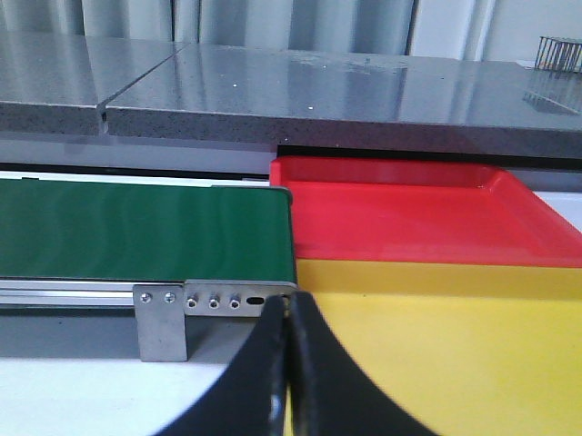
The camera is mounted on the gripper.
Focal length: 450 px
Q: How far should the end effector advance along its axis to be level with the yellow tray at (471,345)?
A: Roughly 200 millimetres
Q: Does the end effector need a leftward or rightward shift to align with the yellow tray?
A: Right
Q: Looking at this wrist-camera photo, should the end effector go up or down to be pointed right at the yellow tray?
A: Down
